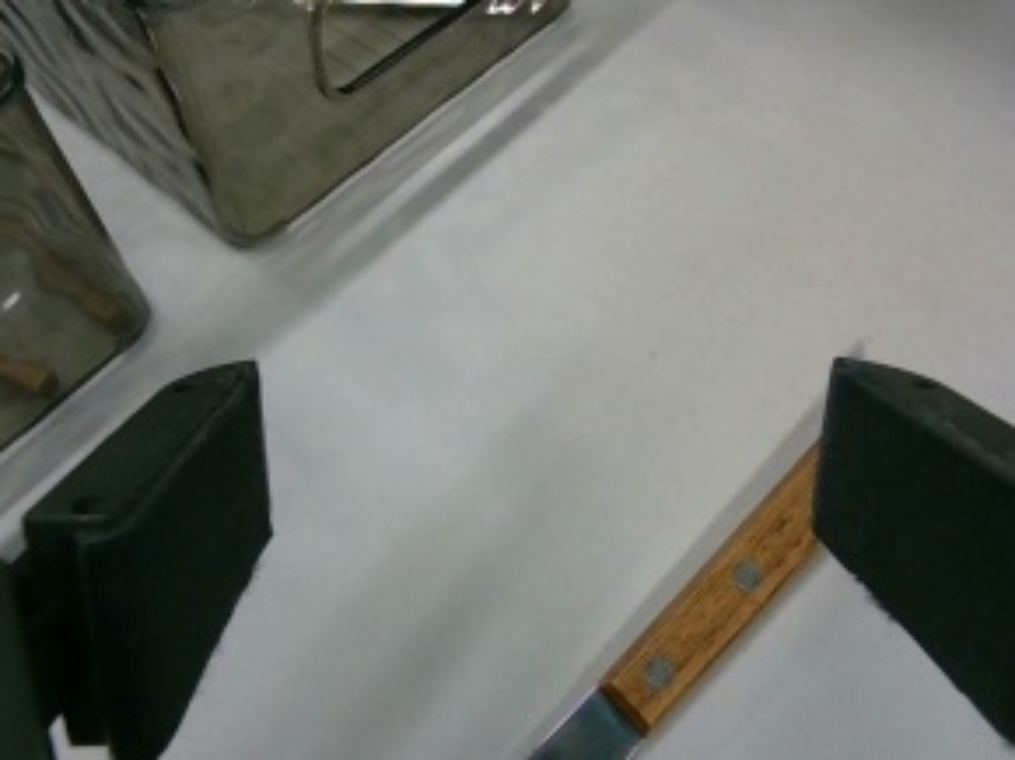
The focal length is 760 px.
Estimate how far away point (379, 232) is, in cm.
21.2
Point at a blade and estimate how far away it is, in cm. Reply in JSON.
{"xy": [603, 733], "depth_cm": 14.4}
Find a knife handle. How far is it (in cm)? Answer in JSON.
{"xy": [715, 604], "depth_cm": 15.3}
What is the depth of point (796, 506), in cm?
16.3
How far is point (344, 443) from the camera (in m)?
0.180
